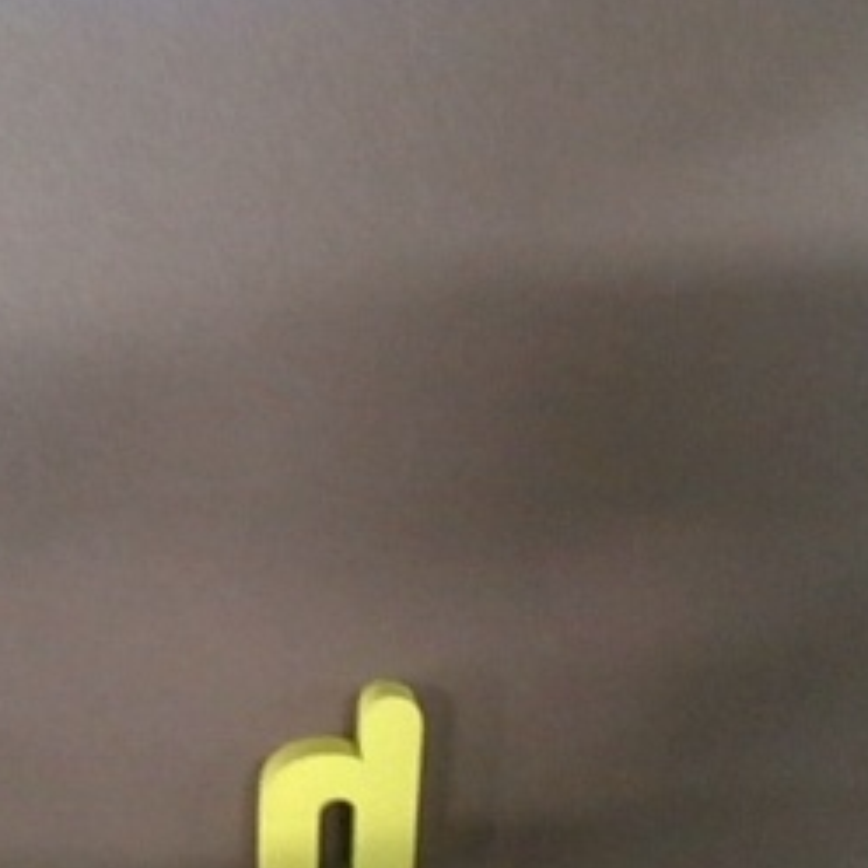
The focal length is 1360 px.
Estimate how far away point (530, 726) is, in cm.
20.6
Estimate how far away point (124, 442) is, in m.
0.19
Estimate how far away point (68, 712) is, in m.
0.20
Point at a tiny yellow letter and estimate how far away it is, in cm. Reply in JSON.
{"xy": [348, 796], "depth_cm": 20.0}
